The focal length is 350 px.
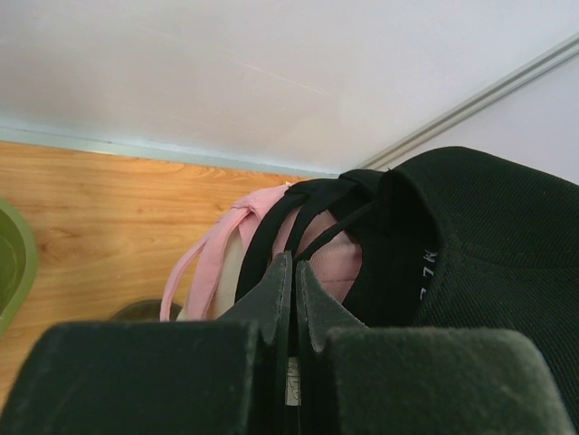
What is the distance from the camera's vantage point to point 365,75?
0.60 meters

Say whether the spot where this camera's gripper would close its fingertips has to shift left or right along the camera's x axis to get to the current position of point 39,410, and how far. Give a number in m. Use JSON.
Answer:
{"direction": "left", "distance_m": 0.021}

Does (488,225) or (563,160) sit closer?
(488,225)

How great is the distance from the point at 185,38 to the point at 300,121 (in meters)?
0.30

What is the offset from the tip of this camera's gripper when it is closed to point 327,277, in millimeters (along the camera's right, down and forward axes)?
(16, 9, 23)

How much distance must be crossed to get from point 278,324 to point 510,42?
2.402 feet

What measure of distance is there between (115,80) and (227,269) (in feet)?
1.34

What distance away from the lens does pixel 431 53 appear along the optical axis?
58.4cm

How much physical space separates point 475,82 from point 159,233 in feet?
2.21

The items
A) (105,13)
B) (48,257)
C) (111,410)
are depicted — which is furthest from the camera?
(48,257)

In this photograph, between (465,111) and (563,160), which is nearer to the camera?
(563,160)

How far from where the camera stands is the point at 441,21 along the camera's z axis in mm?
520

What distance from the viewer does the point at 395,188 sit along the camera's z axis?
0.17 metres

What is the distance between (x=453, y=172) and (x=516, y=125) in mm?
697

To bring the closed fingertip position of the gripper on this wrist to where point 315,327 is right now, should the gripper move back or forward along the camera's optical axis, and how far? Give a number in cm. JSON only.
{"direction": "back", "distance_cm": 7.4}

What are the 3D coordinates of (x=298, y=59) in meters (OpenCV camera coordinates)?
(0.004, -0.239, 0.522)

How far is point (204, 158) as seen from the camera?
2.307ft

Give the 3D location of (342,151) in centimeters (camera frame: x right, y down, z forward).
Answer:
(11.6, -16.9, 86.9)

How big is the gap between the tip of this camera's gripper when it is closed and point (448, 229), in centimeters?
6.5

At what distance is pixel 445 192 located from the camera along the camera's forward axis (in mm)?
152

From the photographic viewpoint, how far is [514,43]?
61.4 centimetres

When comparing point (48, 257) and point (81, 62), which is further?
point (48, 257)

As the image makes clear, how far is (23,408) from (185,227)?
610 mm

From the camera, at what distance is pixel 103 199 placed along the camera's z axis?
53.8 centimetres

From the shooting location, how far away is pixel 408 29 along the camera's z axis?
0.52 m

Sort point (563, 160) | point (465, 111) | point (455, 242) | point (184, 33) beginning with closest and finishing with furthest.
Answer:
point (455, 242) < point (184, 33) < point (563, 160) < point (465, 111)

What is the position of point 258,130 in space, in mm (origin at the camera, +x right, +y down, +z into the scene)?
(-71, -174, 681)
